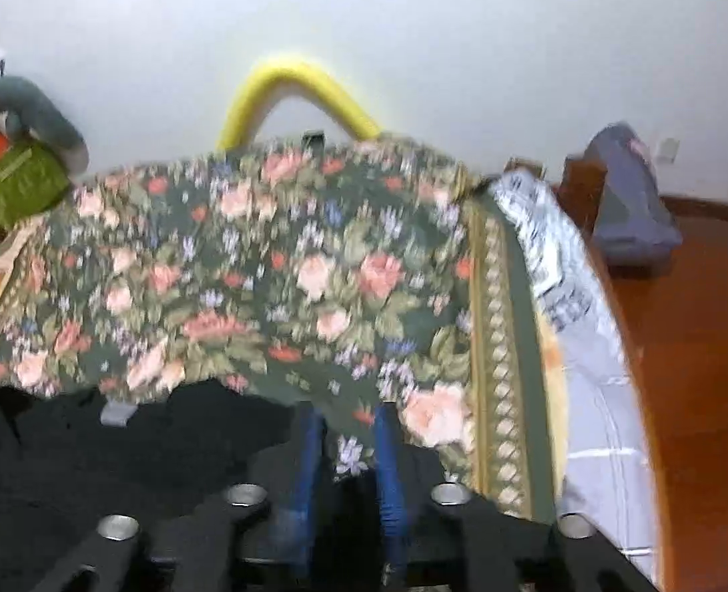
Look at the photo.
### Am I right that the grey bag located at (627,208) is closer to the camera than the spot at pixel (21,252), or not? True or false?
false

### Am I right that the spot at pixel (532,339) is closer to the camera than the spot at pixel (645,113), or not? True or false?
true

### Am I right that the spot at pixel (57,350) is closer to the camera than the spot at pixel (594,500), or not? True or false?
false

### Am I right that the spot at pixel (641,249) is closer to the camera than the spot at pixel (338,343), or not? True or false?
false

### How far is the spot at pixel (594,500) to the spot at pixel (21,252)? Give it in centimetres. Round it. Digits only.
87

### Let me check the distance from the grey bag located at (627,208) to the spot at pixel (57,350). Give it in centimetres. Round it. Digits only.
127

